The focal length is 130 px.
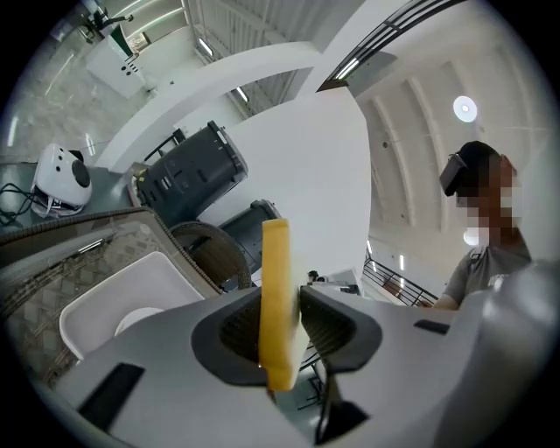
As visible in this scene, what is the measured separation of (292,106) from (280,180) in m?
0.953

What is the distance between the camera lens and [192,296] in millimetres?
224

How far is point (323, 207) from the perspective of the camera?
1.483 meters

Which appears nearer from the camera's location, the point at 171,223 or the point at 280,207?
the point at 171,223

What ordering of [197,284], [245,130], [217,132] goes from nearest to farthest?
[197,284]
[217,132]
[245,130]

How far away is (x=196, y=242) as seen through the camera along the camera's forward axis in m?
0.623

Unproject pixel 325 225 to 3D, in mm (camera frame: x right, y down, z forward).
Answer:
(545, 16, 1521)

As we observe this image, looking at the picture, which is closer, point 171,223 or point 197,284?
point 197,284

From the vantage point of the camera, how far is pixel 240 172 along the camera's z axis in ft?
2.933

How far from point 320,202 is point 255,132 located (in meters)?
1.076

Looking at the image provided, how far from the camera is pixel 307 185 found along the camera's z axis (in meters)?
1.425

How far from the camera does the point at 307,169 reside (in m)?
1.397

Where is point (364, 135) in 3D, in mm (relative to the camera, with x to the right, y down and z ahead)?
(1128, -1188, 1397)

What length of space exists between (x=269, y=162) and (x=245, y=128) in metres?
0.495

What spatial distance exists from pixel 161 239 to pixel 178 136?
196.0 centimetres

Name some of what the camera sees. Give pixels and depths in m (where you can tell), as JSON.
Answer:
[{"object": "crust", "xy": [276, 297]}, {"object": "plate", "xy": [135, 319]}, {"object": "wicker chair", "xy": [206, 248], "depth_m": 0.626}]

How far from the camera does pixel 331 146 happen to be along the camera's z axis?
1.377 meters

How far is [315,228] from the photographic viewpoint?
1.508 m
